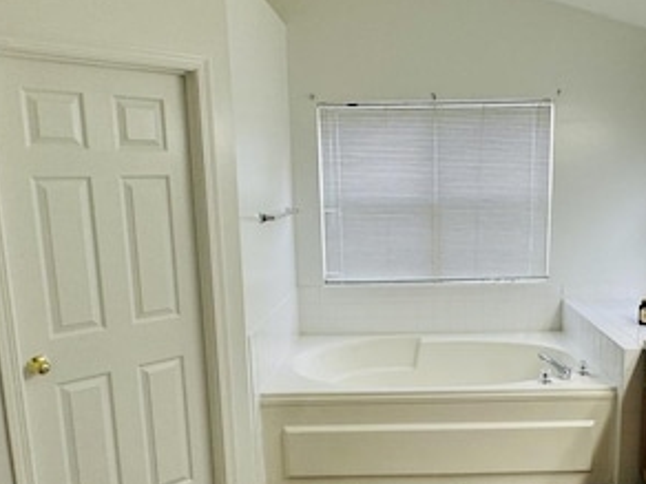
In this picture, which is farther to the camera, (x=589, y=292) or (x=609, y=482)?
(x=589, y=292)

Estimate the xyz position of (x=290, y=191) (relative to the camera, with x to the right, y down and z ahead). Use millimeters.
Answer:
(-161, -305, 3653)

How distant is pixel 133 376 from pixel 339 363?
149cm

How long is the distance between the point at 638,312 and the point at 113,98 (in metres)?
2.88

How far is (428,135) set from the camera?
3549 mm

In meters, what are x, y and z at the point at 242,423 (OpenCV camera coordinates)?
(-0.34, 0.82, 2.64)

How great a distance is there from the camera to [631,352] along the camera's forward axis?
252 cm

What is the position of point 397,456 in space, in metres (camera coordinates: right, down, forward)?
(0.38, 1.07, 2.78)

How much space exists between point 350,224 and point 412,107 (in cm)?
82

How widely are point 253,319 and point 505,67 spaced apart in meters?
2.13

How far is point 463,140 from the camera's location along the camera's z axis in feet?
11.6

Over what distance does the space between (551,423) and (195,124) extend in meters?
2.12

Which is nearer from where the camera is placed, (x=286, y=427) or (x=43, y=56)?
(x=43, y=56)

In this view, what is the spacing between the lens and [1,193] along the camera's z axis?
2149mm

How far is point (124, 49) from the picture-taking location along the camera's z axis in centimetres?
226

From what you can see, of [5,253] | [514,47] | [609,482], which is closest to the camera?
[5,253]

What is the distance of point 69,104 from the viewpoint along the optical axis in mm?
2239

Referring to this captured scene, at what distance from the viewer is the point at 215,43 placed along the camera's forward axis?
243 cm

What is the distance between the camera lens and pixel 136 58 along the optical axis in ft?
7.49

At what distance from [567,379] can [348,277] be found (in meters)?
1.52

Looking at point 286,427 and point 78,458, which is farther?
point 286,427

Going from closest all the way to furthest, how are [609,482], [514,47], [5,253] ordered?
[5,253]
[609,482]
[514,47]

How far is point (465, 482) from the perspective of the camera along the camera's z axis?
2.76 metres
